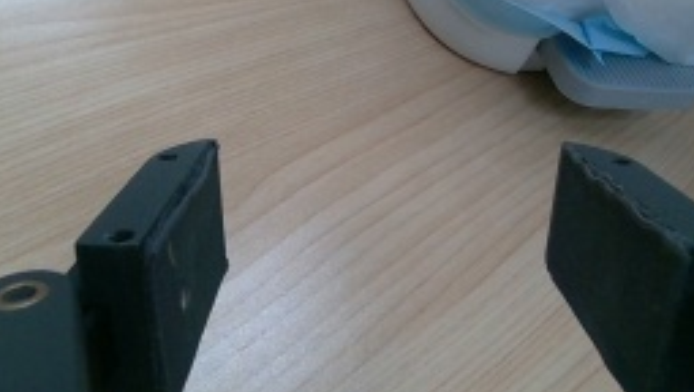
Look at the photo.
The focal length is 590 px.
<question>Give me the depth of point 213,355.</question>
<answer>16.9 cm or so.</answer>
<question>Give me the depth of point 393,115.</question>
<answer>24.2 cm or so.</answer>
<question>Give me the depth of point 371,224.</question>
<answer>20.8 cm or so.</answer>
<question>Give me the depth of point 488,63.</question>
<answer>26.8 cm or so.</answer>
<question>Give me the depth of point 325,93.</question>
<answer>24.1 cm or so.</answer>
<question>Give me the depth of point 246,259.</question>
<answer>19.0 cm or so.</answer>
